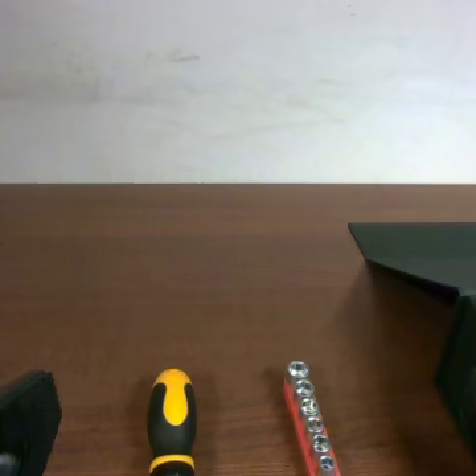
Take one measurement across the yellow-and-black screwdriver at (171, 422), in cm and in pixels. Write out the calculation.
Physical size ≈ 2.9 cm
Endpoints: (147, 422), (196, 422)
Size in the image = 196 - 147 = 49 px
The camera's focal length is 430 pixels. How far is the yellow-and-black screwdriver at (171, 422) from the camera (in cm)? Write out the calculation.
Depth = focal length * physical size / size in the image = 430 * 2.9 / 49 = 25.4 cm
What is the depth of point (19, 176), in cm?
60.0
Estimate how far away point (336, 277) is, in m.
0.445
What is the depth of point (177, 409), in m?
0.260
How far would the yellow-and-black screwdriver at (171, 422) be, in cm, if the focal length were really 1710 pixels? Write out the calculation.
Depth = focal length * physical size / size in the image = 1710 * 2.9 / 49 = 101.2 cm
